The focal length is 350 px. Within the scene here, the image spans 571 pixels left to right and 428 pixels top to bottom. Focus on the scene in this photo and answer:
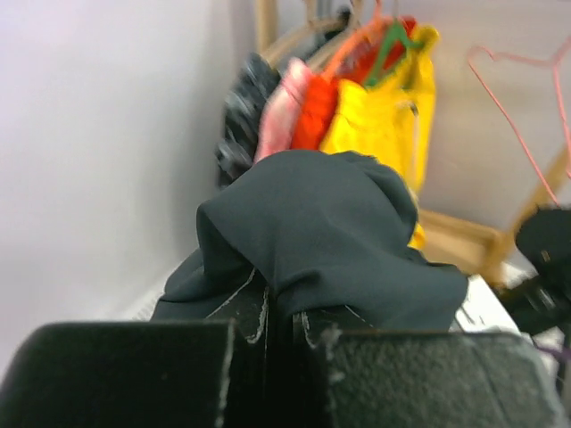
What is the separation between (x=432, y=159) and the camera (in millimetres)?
827

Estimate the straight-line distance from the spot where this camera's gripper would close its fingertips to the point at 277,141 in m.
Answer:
0.359

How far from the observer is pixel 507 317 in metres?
0.304

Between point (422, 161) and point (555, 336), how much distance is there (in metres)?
0.475

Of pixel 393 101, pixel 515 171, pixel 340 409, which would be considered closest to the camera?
pixel 340 409

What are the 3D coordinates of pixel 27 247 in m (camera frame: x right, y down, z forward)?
(-0.358, 0.043, 0.470)

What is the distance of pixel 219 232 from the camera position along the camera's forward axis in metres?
0.115

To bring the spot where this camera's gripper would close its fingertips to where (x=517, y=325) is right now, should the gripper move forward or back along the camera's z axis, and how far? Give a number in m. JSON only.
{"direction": "forward", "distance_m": 0.198}

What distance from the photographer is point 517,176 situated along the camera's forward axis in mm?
741

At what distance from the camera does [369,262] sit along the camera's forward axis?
106mm

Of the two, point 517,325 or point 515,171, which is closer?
point 517,325

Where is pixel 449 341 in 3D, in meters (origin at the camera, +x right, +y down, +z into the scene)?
(0.015, 0.012, 0.033)

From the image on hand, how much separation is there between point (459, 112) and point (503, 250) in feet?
1.026

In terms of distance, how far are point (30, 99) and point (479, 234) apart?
2.912 ft

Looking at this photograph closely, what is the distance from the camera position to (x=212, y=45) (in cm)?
58.4

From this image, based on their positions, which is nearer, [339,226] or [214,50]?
[339,226]

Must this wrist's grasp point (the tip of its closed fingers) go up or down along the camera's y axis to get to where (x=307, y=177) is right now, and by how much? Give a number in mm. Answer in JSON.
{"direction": "up", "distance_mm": 32}

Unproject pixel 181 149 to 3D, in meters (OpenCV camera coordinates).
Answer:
(-0.196, -0.119, 0.626)

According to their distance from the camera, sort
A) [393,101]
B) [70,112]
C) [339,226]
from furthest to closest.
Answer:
[393,101]
[70,112]
[339,226]

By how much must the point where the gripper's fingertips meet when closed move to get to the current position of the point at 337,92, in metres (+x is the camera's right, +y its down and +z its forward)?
(0.063, -0.180, 0.307)

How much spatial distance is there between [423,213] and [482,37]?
0.401m

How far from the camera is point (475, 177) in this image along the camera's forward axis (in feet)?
2.611

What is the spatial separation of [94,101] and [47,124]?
6.5 centimetres

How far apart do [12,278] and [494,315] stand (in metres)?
0.584

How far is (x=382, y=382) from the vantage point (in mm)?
30

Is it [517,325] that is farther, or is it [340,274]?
[517,325]

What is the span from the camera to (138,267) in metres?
0.661
